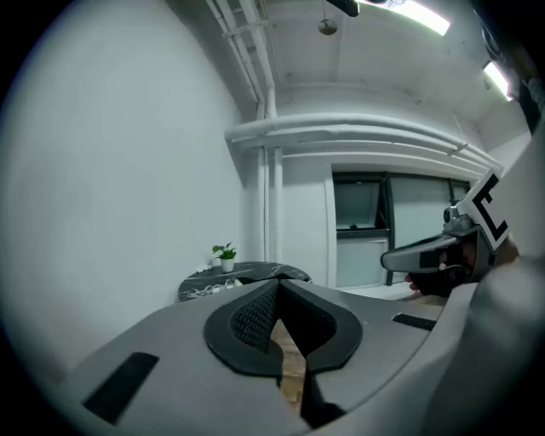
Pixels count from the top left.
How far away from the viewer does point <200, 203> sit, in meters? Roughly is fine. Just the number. 0.9
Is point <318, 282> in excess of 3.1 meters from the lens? no
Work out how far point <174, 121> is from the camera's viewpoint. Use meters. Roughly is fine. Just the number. 0.6
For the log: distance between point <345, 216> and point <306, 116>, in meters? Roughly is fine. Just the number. 1.4
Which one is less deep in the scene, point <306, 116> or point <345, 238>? point <306, 116>
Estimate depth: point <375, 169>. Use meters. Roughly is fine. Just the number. 1.4
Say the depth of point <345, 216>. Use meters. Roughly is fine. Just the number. 1.8
